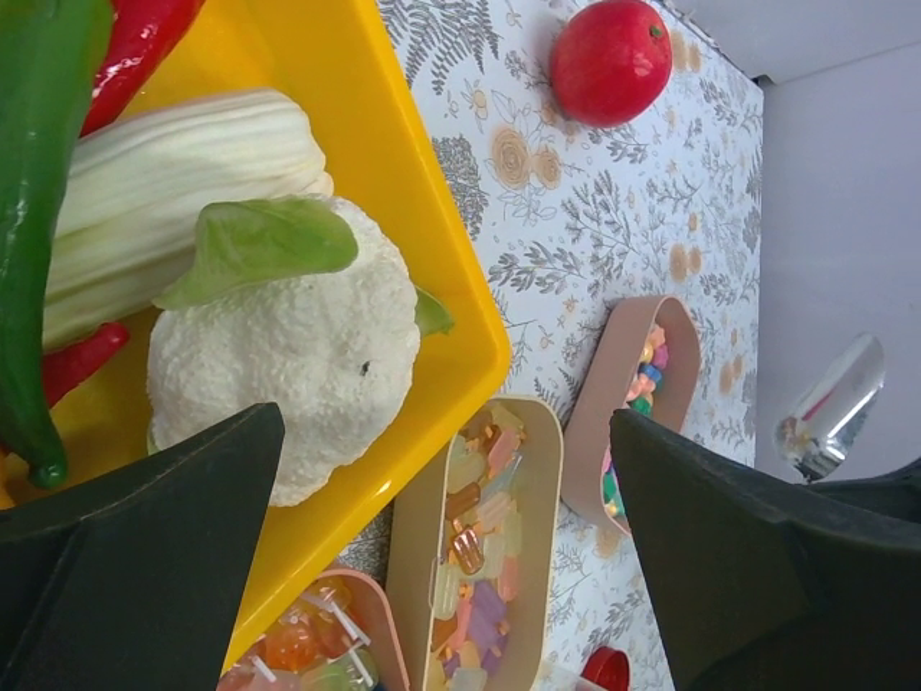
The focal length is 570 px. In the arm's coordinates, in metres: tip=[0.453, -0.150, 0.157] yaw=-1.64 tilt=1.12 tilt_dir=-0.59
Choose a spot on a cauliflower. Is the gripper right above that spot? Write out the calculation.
Cauliflower: at (321, 344)
Going straight down, the gripper lands at: (341, 408)
Gap right in the image ≈ -0.008 m
Gap up in the image ≈ 0.020 m
Image right, in the arm's axes = (cos(yaw), sin(yaw)) = (cos(-1.64), sin(-1.64)) = (-0.069, -0.998)
Image up, in the arm's axes = (-sin(yaw), cos(yaw)) = (0.998, -0.069)
Move = gap right × image right + gap up × image up = -0.008 × (-0.069, -0.998) + 0.020 × (0.998, -0.069) = (0.021, 0.007) m
Goal = tip + move = (0.453, -0.150) + (0.021, 0.007) = (0.474, -0.143) m
Length of the move = √(0.021² + 0.007²) = 0.022 m
Lined up (within 0.02 m)? 0.022 ≥ 0.02, so no
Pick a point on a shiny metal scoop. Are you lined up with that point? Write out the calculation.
Shiny metal scoop: at (813, 438)
Going straight down, the gripper lands at: (341, 408)
Gap right in the image ≈ 0.344 m
Gap up in the image ≈ -0.034 m
Image right, in the arm's axes = (cos(yaw), sin(yaw)) = (cos(-1.64), sin(-1.64)) = (-0.069, -0.998)
Image up, in the arm's axes = (-sin(yaw), cos(yaw)) = (0.998, -0.069)
Move = gap right × image right + gap up × image up = 0.344 × (-0.069, -0.998) + (-0.034) × (0.998, -0.069) = (-0.058, -0.341) m
Goal = tip + move = (0.453, -0.150) + (-0.058, -0.341) = (0.395, -0.491) m
Length of the move = √((-0.058)² + (-0.341)²) = 0.346 m
Lined up (within 0.02 m)? 0.346 ≥ 0.02, so no
